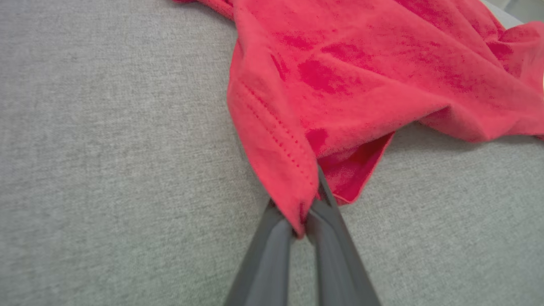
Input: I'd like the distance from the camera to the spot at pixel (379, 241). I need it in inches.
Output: Around 4.5 in.
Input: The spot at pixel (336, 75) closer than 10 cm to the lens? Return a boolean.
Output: false
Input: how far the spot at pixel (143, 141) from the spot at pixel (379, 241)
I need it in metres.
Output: 0.121 m or so.
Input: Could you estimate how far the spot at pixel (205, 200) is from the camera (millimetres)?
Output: It's roughly 110 mm from the lens.
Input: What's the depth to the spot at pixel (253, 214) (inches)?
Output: It's 4.3 in away.
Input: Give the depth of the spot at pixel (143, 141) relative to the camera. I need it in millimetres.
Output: About 119 mm.
